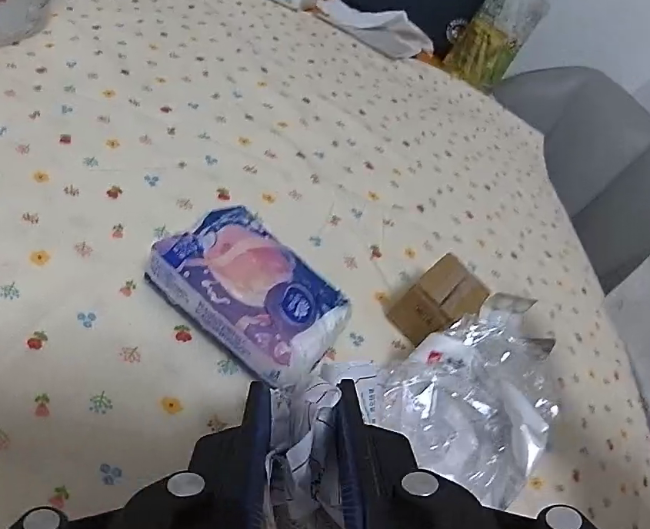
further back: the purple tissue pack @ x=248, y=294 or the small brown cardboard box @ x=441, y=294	the small brown cardboard box
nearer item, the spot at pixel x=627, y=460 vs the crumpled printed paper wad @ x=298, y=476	the crumpled printed paper wad @ x=298, y=476
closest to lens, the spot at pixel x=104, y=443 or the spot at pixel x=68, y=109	the spot at pixel x=104, y=443
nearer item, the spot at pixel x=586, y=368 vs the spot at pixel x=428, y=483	the spot at pixel x=428, y=483
